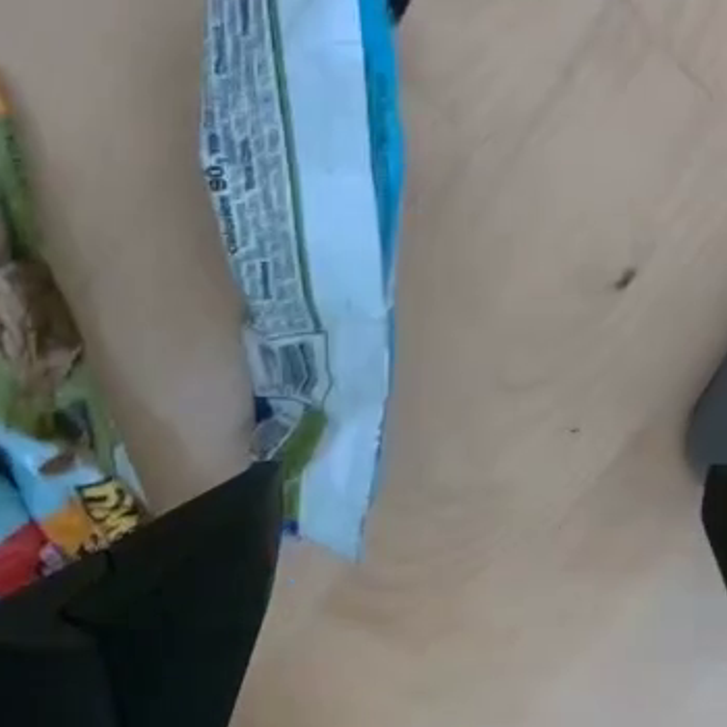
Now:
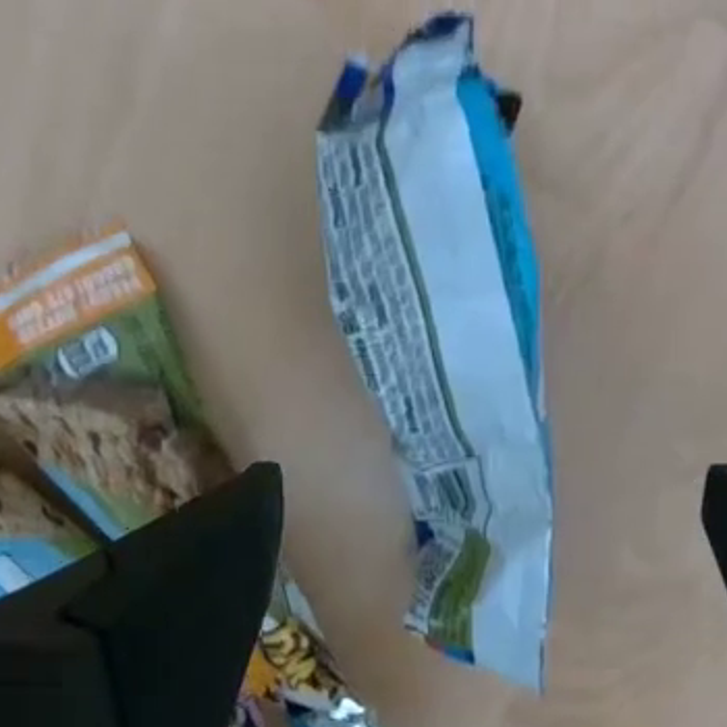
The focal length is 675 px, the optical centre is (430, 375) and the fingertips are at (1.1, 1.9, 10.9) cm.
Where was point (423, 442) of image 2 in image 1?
[274, 310]
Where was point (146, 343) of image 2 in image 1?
out of view
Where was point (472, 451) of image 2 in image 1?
[321, 326]
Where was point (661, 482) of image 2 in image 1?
[483, 393]
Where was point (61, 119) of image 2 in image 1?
out of view
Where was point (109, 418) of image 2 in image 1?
out of view
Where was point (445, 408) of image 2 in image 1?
[300, 279]
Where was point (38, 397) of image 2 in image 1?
out of view
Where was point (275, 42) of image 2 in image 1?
out of view
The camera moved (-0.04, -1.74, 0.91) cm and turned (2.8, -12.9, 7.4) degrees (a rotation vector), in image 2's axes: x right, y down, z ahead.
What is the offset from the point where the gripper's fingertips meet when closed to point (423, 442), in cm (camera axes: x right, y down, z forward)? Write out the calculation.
In image 1: (274, 310)
Lens distortion: small
Without the rotation = (274, 310) rotated by (-2.8, 12.9, -7.4) degrees = (424, 355)
Shift in y = 355 − 442 = -87 px
Pixels from centre = 355 − 375 = -20 px
Depth = (focal length × move down − pixels from centre × move ahead) / shift = (675 × (-1.74) − (-20) × 0.91) / (-87) = (-1174.5 − (-18.2)) / (-87) = -1156.3 / (-87) = 13.3 cm
Right of the camera = (x − centre x) × depth / focal length = (423 − 430) × 13.3 / 675 = -0.1 cm
Down from the camera = (y − centre y) × depth / focal length = (442 − 375) × 13.3 / 675 = 1.3 cm
From the fingertips = (right, down, depth) − fingertips = (-0.1, 1.3, 13.3) − (1.1, 1.9, 10.9) = (-1.2, -0.6, 2.4) cm
Would the fingertips close on that exact spot? no
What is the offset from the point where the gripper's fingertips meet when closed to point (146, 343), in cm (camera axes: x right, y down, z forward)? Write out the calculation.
In image 1: out of view, so can't triangulate
Depth by eye ≈ 13.5 cm
Right of the camera = (x − centre x) × depth / focal length = (146 − 430) × 13.5 / 675 = -5.7 cm
Down from the camera = (y − centre y) × depth / focal length = (343 − 375) × 13.5 / 675 = -0.6 cm
From the fingertips = (right, down, depth) − fingertips = (-5.7, -0.6, 13.5) − (1.1, 1.9, 10.9) = (-6.8, -2.5, 2.6) cm
Would the fingertips close on that exact spot? no
